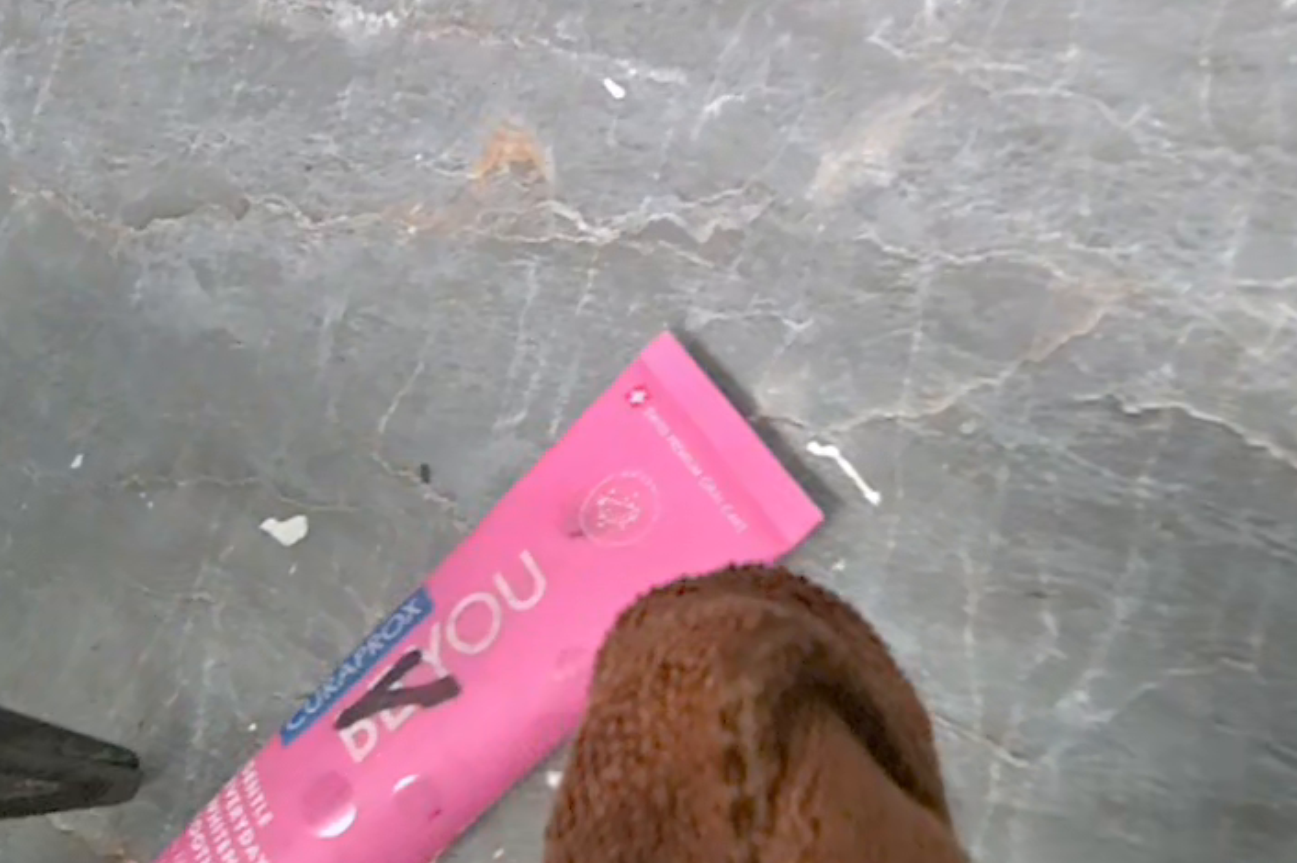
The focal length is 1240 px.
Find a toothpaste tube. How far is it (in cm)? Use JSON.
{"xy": [656, 498], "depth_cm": 20.5}
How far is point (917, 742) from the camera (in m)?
0.09
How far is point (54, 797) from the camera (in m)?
0.23
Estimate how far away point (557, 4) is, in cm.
25.8
